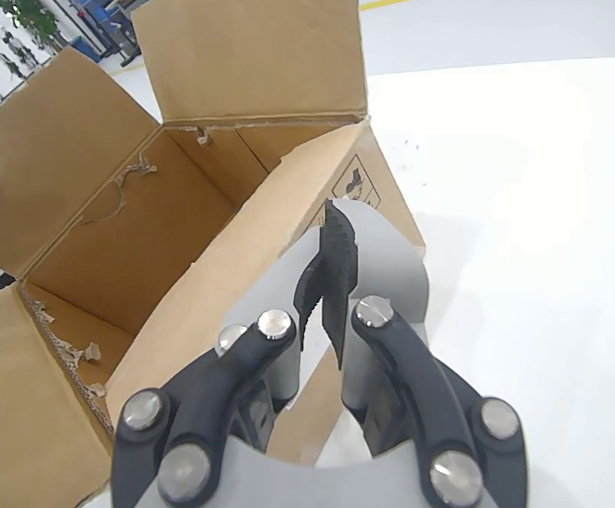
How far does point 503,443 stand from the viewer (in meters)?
0.064

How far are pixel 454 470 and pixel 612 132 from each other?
38.4 centimetres

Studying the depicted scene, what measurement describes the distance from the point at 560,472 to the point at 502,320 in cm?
10.4

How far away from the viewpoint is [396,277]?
0.096 metres

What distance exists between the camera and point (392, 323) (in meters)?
0.084

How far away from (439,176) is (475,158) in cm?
4.2

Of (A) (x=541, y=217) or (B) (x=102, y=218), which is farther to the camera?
(B) (x=102, y=218)

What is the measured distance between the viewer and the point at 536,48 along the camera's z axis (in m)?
1.263

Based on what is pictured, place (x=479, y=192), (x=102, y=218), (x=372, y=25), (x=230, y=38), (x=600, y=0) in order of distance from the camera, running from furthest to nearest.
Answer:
1. (x=372, y=25)
2. (x=600, y=0)
3. (x=102, y=218)
4. (x=479, y=192)
5. (x=230, y=38)

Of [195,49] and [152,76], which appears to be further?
[152,76]

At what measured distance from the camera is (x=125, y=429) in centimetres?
7.0

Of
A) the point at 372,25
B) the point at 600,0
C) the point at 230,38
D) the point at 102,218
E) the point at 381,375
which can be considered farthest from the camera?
the point at 372,25

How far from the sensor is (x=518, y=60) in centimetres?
127.3

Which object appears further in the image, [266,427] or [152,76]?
[152,76]

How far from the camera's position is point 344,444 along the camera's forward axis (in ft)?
0.913

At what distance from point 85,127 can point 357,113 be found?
29.7 cm

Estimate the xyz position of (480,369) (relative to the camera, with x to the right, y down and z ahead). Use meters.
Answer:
(0.128, 0.086, 0.263)

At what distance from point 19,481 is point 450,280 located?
1.008 feet

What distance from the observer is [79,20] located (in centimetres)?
473.9

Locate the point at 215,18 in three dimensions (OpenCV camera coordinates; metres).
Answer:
(-0.081, -0.203, 0.298)

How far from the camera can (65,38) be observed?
16.085 ft

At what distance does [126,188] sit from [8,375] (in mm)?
227

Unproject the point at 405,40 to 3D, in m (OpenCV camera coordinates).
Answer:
(0.502, -1.105, 1.750)
